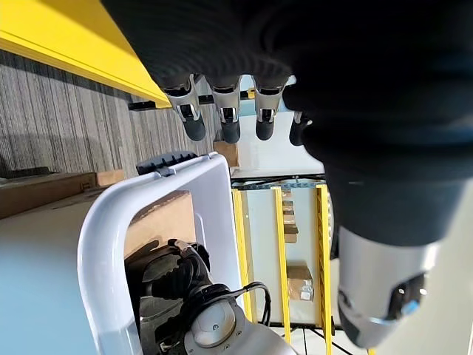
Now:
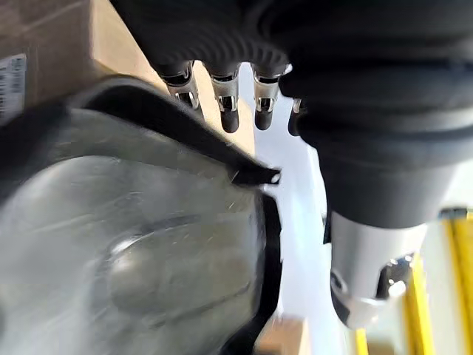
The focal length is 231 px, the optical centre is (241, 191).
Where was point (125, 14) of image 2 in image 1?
on the gripper
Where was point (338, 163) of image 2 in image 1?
on the gripper
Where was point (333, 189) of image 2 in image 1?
on the gripper
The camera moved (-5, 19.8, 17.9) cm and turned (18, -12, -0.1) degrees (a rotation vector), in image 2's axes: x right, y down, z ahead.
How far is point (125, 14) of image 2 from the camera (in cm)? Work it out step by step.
Same point in image 1: it moves with the camera, so can't triangulate
Estimated depth ≈ 6.8 cm
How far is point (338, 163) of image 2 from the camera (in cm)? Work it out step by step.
Same point in image 1: it moves with the camera, so can't triangulate
Estimated depth ≈ 6.2 cm
